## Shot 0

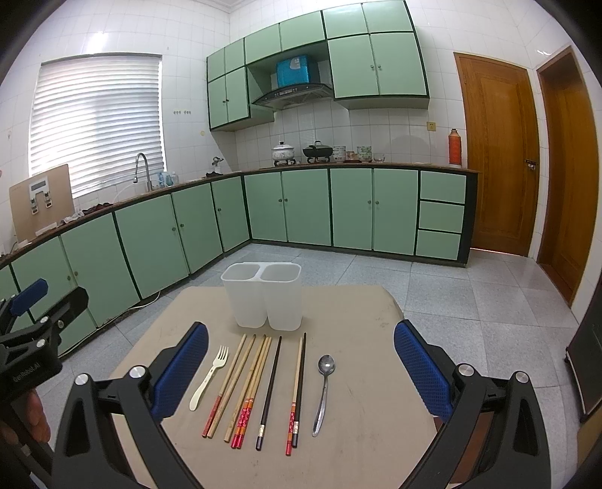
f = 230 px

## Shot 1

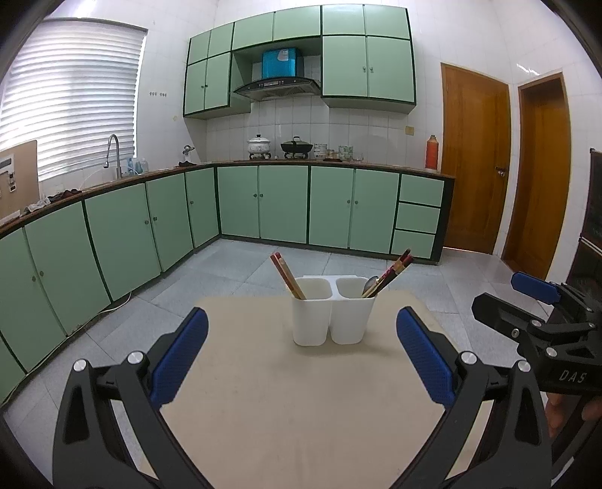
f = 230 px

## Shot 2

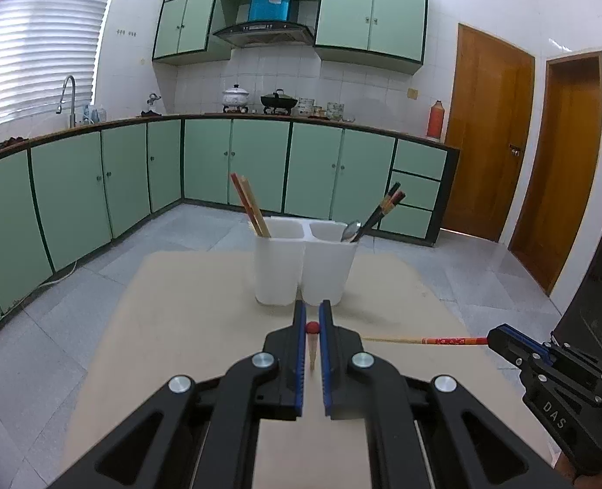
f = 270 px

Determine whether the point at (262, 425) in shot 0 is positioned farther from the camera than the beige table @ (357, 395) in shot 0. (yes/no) No
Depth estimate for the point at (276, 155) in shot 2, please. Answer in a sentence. In camera coordinates, the point at (276, 155) in shot 2 has a depth of 1.884 m.
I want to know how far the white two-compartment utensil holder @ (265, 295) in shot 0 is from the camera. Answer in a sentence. Judging by eye, the white two-compartment utensil holder @ (265, 295) in shot 0 is 0.424 m from the camera.
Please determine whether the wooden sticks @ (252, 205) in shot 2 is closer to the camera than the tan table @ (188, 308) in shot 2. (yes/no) Yes
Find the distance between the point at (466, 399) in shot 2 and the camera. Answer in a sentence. The point at (466, 399) in shot 2 is at a depth of 0.052 m.
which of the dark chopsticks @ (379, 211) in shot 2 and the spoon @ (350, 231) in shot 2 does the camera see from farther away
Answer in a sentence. Ranking the dark chopsticks @ (379, 211) in shot 2 and the spoon @ (350, 231) in shot 2 by depth, the farther comes out as the spoon.
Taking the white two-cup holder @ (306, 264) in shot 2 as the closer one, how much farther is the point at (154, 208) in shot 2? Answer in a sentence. The difference in camera distance, the point at (154, 208) in shot 2 minus the white two-cup holder @ (306, 264) in shot 2, is 1.454 m.
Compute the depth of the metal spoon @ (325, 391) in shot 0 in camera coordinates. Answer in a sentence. The range from the camera to the metal spoon @ (325, 391) in shot 0 is 0.309 m.
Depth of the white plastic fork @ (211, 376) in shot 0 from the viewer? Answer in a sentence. Measured from the camera, the white plastic fork @ (211, 376) in shot 0 is 0.345 m away.
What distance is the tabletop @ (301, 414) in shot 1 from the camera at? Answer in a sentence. The camera's distance to the tabletop @ (301, 414) in shot 1 comes out to 0.286 m.
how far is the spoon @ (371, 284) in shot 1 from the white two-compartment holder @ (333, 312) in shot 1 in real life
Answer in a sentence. The vector from the white two-compartment holder @ (333, 312) in shot 1 to the spoon @ (371, 284) in shot 1 has a length of 0.089 m.
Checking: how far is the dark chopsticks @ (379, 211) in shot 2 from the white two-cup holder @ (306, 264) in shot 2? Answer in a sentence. Going straight from the dark chopsticks @ (379, 211) in shot 2 to the white two-cup holder @ (306, 264) in shot 2 covers 0.130 m.
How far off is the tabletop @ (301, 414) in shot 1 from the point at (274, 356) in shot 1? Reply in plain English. Straight-line distance, the point at (274, 356) in shot 1 to the tabletop @ (301, 414) in shot 1: 0.134 m.
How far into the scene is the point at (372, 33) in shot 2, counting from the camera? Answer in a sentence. In camera coordinates, the point at (372, 33) in shot 2 has a depth of 1.409 m.
